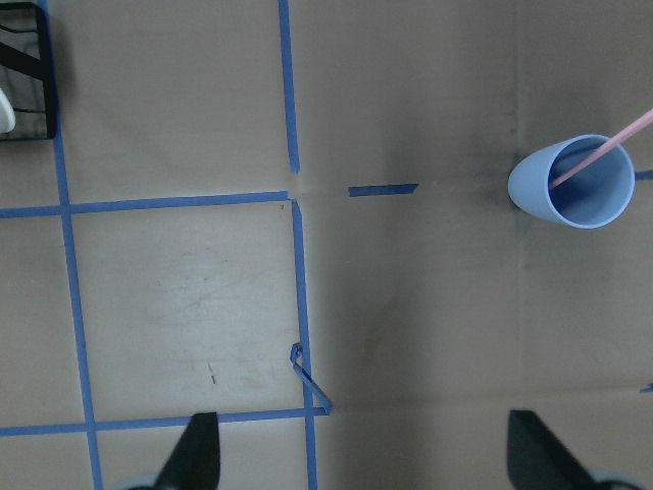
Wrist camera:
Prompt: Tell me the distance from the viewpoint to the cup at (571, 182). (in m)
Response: 0.477 m

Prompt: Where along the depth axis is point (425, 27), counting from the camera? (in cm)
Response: 48.0 cm

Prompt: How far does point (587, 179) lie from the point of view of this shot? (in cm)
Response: 45.2 cm

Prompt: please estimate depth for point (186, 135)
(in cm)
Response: 48.7 cm

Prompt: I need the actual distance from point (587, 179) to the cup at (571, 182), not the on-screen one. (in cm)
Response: 2.5 cm

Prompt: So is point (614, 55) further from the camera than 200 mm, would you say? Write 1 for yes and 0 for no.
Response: 1

